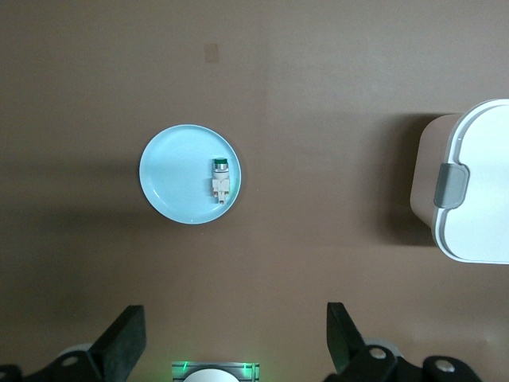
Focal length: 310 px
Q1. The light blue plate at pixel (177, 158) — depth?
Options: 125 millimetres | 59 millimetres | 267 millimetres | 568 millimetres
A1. 568 millimetres

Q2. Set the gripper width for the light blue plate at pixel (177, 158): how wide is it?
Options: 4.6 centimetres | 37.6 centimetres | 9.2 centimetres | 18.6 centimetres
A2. 18.6 centimetres

